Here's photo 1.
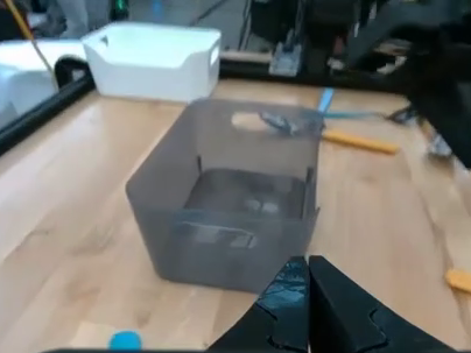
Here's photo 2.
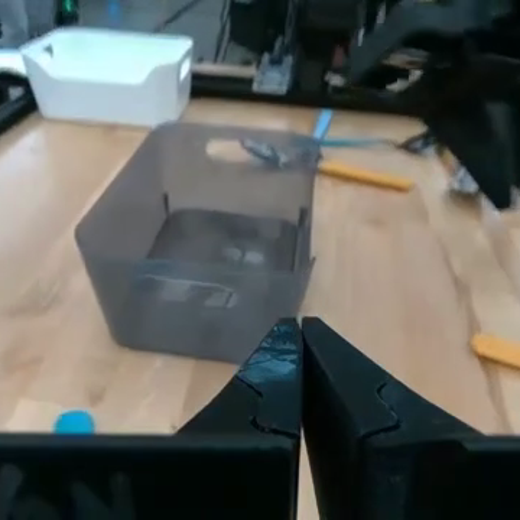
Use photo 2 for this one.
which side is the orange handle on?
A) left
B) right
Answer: B) right
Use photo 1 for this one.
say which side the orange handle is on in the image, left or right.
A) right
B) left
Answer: A) right
